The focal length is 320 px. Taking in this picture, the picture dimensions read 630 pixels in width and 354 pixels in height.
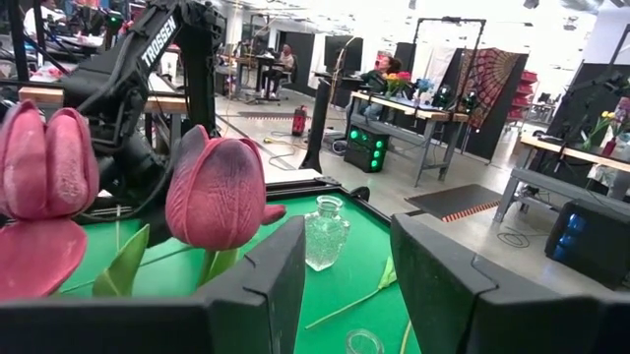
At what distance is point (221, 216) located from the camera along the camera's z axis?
0.114 metres

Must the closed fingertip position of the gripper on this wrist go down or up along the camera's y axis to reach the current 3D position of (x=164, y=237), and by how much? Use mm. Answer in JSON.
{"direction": "down", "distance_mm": 57}

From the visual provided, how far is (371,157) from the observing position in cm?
376.9

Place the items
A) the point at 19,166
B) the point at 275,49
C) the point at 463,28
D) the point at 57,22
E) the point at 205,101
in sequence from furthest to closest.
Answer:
the point at 275,49, the point at 463,28, the point at 57,22, the point at 205,101, the point at 19,166

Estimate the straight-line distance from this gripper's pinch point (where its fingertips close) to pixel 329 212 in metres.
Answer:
0.442

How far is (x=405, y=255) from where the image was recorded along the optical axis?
0.090 meters

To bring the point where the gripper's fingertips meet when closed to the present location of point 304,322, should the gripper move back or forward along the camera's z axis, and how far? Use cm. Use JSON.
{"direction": "forward", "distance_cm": 35.2}

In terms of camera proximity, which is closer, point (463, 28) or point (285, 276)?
point (285, 276)

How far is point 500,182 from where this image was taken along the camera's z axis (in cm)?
414.4

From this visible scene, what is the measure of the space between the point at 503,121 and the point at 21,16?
5.220 meters

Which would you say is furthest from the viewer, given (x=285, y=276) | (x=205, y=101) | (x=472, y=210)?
(x=472, y=210)

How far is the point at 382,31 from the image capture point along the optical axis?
4.796 metres

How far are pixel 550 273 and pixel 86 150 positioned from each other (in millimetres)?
2917

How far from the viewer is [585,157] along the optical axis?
7.817 feet

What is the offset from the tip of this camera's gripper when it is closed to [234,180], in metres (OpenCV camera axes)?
(-0.040, -0.017, 0.010)

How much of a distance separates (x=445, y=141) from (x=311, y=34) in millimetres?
2979

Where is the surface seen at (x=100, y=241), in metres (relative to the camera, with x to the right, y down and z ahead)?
(-0.373, 0.116, 0.558)

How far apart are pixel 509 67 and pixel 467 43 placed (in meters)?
1.108

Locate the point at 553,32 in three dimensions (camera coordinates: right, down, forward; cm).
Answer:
(338.8, -201.3, 447.5)

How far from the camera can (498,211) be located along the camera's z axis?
301.1 cm

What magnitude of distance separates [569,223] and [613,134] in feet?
2.859

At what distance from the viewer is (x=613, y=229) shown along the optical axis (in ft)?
7.289

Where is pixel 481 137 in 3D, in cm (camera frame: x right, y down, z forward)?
(257.7, -58.9, 487.9)

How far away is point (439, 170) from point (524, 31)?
248.3 centimetres

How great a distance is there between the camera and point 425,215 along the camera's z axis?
2.861 meters

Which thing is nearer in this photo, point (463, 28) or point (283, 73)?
point (463, 28)

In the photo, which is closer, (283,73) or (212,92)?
(212,92)
